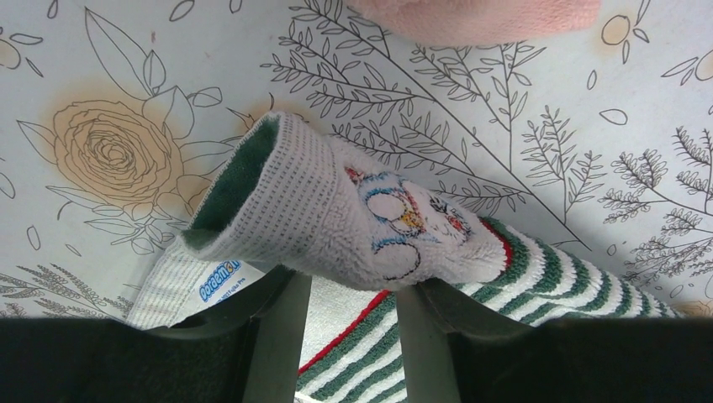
### Give me the depth of the towel located at column 449, row 23.
9.6 cm

### Is the towel located at column 449, row 23 on the gripper's right or left side?
right

